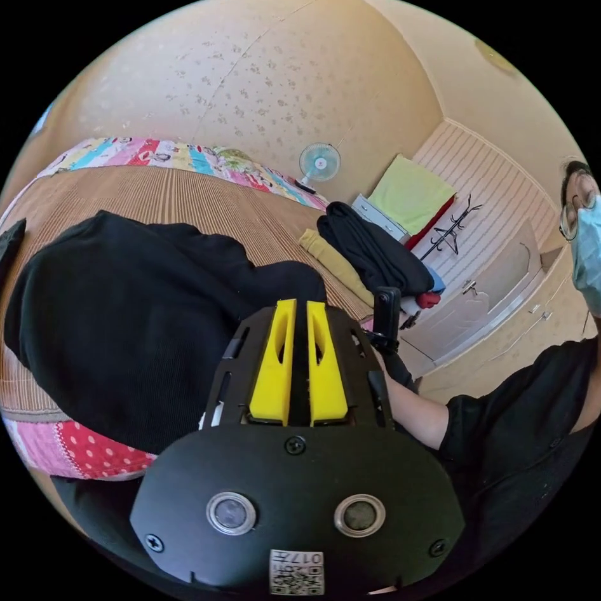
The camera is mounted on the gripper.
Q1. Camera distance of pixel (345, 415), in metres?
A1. Looks like 0.060 m.

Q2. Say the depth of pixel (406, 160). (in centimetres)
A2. The camera is 196.1 cm from pixel (406, 160).

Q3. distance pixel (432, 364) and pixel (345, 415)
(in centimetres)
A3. I'd say 315.3 cm.

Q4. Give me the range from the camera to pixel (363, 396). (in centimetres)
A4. It's about 6.5 cm away.

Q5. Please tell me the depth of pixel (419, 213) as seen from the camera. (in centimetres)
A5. Depth: 205.4 cm.

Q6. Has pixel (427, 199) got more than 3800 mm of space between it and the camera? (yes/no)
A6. No

